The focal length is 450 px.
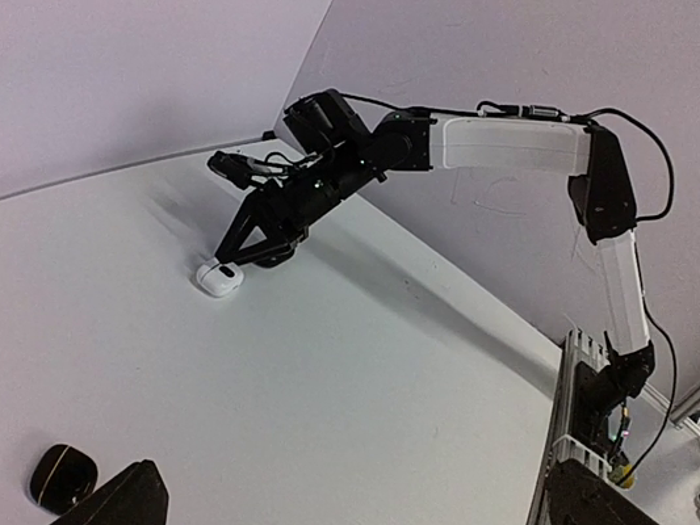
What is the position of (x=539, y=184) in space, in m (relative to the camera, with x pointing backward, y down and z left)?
(-0.731, -0.138, -0.332)

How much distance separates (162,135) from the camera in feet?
2.18

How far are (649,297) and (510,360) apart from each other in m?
0.32

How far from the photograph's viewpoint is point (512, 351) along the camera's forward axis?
67.2cm

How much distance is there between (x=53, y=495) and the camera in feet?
0.76

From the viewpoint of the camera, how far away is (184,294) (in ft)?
1.53

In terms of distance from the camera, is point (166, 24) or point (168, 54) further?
point (168, 54)

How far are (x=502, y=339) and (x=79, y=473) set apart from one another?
0.61 metres

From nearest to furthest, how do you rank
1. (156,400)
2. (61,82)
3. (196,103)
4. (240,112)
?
(156,400), (61,82), (196,103), (240,112)

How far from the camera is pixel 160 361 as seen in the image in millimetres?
389

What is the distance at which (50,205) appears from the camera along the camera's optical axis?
0.47 meters

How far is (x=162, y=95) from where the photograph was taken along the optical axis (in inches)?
23.71

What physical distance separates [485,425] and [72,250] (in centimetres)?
52.9

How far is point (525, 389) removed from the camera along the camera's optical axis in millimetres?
605

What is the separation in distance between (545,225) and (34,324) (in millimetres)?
772

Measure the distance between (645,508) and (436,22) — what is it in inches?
34.20

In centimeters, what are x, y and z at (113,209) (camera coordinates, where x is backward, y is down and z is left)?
(-51.6, -6.8, 30.3)

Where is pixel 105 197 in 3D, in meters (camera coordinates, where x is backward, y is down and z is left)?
(-0.526, -0.086, 0.322)

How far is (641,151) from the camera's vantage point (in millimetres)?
625

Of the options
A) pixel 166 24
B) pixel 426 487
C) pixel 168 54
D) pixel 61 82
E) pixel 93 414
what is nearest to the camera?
pixel 93 414

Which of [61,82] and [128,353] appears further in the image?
[61,82]

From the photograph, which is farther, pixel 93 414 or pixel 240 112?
pixel 240 112

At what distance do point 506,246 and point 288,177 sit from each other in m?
0.48
